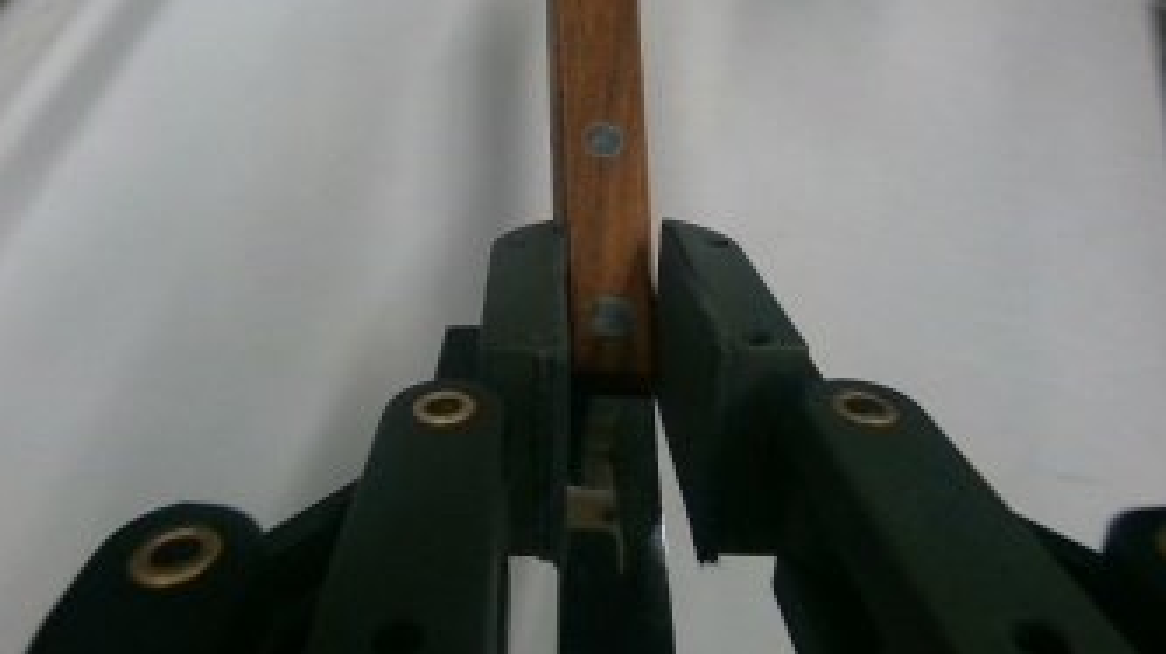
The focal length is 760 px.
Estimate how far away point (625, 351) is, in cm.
9.1
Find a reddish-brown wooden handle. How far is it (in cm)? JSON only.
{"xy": [600, 117], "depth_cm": 10.4}
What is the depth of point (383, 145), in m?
0.160
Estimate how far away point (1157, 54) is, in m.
0.192
